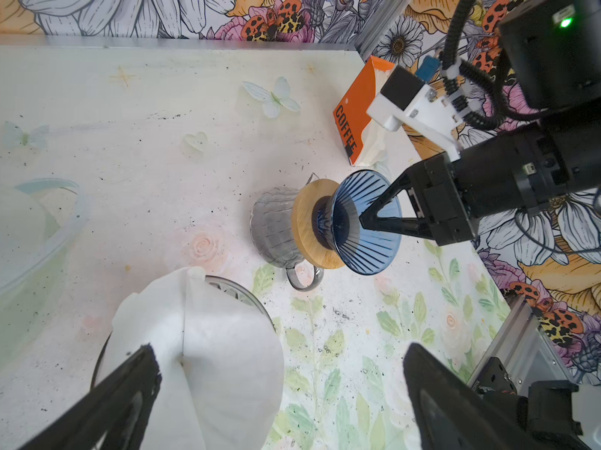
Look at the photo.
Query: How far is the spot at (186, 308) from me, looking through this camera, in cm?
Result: Maybe 17.1 cm.
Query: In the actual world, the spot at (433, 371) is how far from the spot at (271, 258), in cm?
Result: Around 28.7 cm, point to point.
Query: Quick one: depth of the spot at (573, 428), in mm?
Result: 346 mm.
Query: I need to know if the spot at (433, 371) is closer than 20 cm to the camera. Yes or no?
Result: yes
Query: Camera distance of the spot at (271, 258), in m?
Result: Estimated at 0.359 m.
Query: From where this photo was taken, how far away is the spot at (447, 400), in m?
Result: About 0.078 m.
